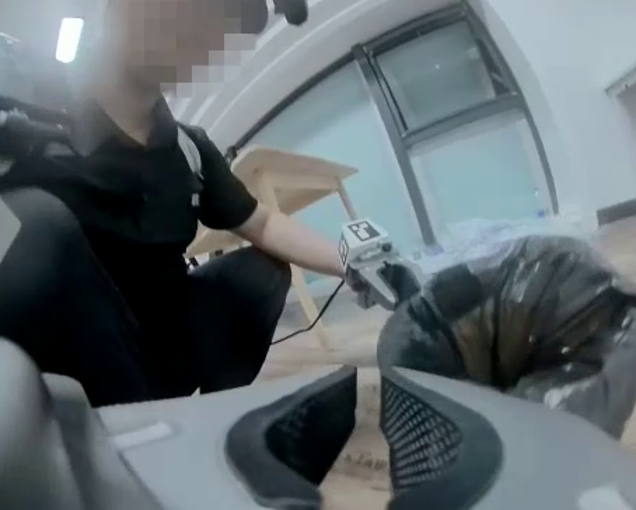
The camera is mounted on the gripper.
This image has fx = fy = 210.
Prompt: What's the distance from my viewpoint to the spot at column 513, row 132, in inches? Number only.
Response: 35.9

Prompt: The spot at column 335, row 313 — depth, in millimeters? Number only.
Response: 1177

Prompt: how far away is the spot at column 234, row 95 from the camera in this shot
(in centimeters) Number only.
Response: 172.8

